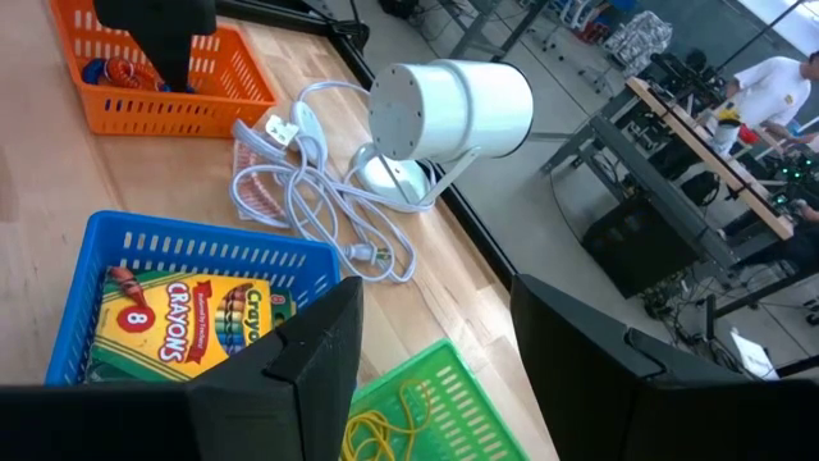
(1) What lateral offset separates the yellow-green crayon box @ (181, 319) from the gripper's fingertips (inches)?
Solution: 5.8 in to the left.
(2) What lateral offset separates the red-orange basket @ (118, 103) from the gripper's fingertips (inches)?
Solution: 8.9 in to the left.
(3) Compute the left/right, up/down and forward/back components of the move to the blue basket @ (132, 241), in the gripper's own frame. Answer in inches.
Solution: 7.0 in to the left, 1.6 in down, 5.4 in forward.
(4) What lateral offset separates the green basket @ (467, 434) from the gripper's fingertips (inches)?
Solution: 1.3 in to the right.
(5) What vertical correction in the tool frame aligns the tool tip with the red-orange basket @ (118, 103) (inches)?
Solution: 1.4 in up.
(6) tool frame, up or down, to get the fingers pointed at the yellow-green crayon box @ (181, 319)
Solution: Down.
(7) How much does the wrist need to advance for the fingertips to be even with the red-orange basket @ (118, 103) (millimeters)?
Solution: 225 mm.
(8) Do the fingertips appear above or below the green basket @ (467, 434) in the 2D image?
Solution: Above.
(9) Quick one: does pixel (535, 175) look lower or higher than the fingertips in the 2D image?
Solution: Higher.
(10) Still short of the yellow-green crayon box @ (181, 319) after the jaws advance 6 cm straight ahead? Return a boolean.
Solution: True
